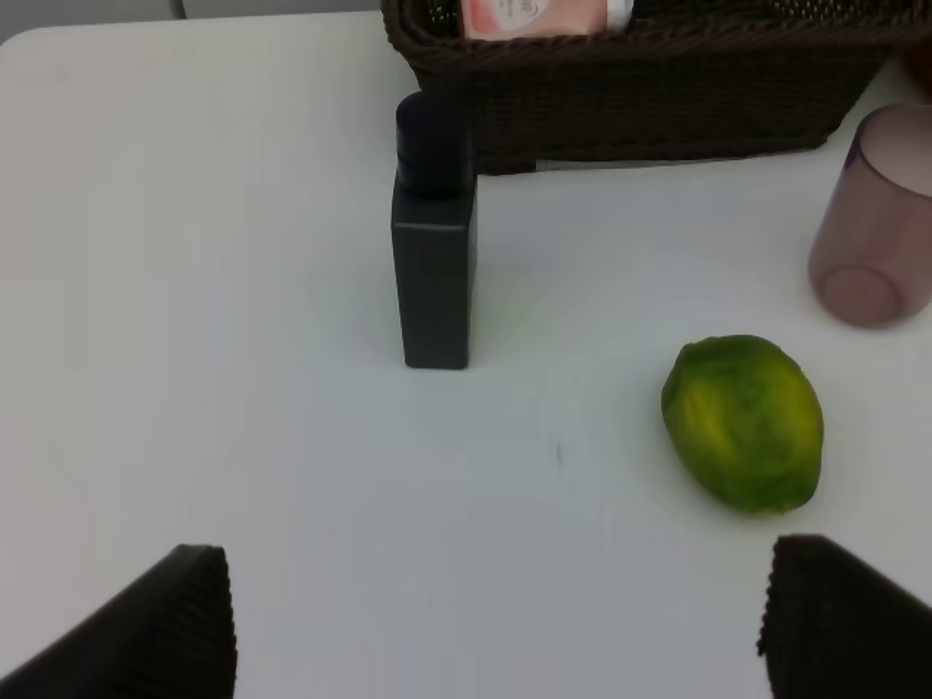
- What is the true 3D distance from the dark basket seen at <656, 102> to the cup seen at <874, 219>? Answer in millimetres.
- ~142 mm
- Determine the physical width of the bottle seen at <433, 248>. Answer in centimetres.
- Maybe 3 cm.
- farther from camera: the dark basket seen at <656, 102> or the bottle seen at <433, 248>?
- The dark basket is deeper.
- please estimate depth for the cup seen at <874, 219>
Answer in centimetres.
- Close to 42 cm.
